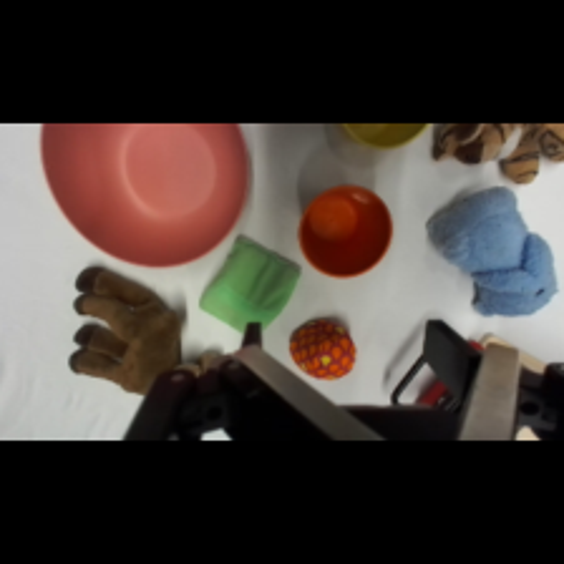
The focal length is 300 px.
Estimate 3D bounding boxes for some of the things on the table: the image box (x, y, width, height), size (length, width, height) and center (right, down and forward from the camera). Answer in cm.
- blue plush toy: [428, 189, 128, 128]; [13.6, 7.8, 6.7]; [21.7, -2.5, 31.5] cm
- brown plush toy: [70, 269, 111, 126]; [12.1, 12.0, 5.5]; [-17.4, 5.4, 34.6] cm
- green cloth bag: [201, 237, 99, 95]; [9.5, 7.9, 5.0]; [-3.5, 1.0, 33.5] cm
- orange textured ball: [290, 320, 68, 60]; [6.7, 5.9, 5.5]; [4.8, 7.3, 35.2] cm
- orange cup: [300, 186, 93, 93]; [8.0, 7.1, 7.5]; [5.8, -5.0, 30.2] cm

